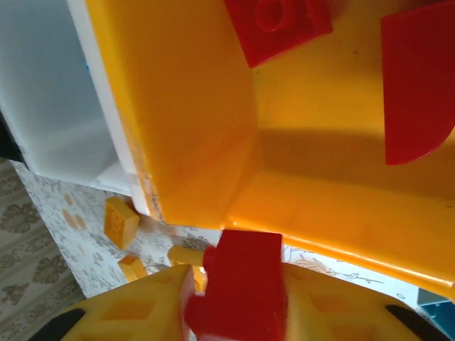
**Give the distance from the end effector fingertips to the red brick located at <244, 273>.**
About 1.1 cm from the red brick located at <244, 273>.

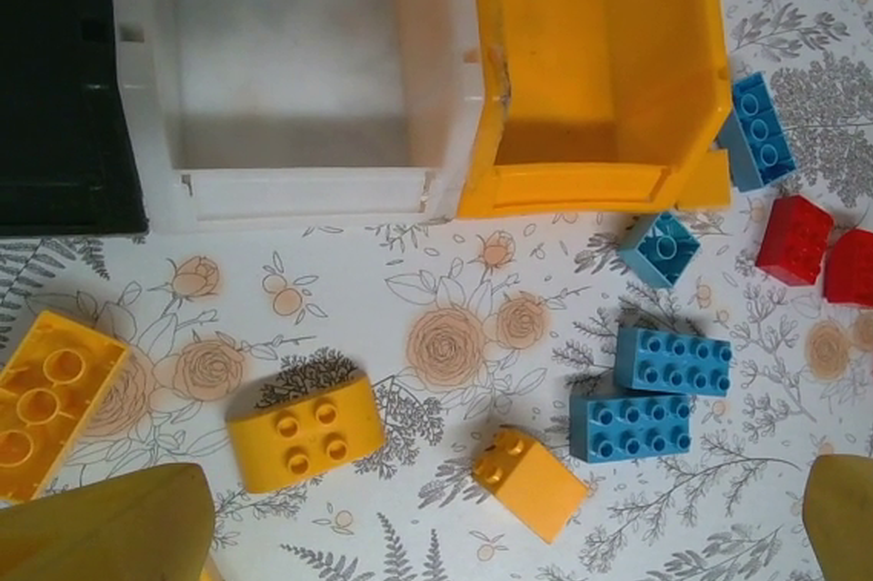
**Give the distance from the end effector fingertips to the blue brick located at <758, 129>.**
About 32.8 cm from the blue brick located at <758, 129>.

